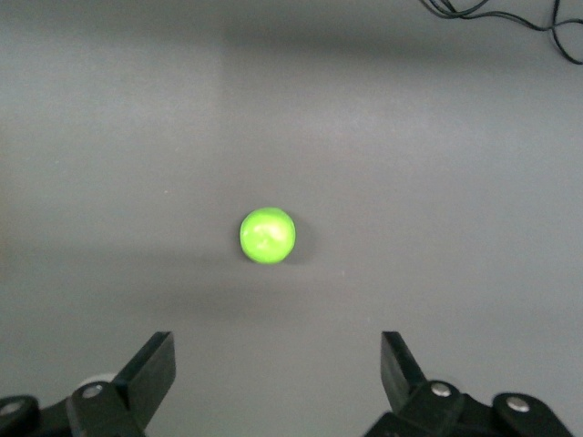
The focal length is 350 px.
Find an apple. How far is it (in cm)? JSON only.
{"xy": [268, 236], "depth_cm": 46.7}
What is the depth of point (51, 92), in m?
0.505
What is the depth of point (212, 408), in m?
0.575
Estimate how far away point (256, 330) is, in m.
0.556
